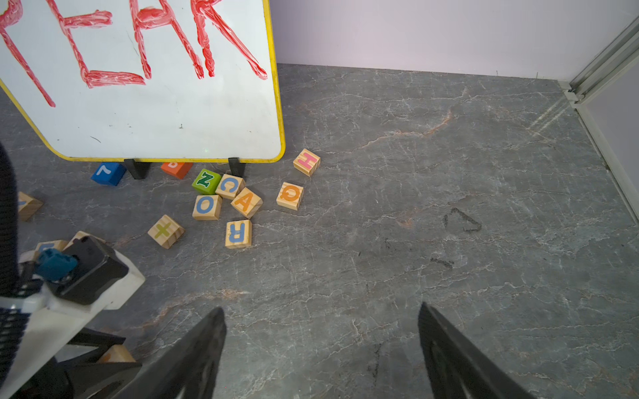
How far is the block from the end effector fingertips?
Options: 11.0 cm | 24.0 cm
24.0 cm
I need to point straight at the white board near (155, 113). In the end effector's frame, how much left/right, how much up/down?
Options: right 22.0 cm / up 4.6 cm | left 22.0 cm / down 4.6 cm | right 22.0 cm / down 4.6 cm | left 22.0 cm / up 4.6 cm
left 22.0 cm / up 4.6 cm
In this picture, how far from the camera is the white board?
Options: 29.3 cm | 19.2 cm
29.3 cm
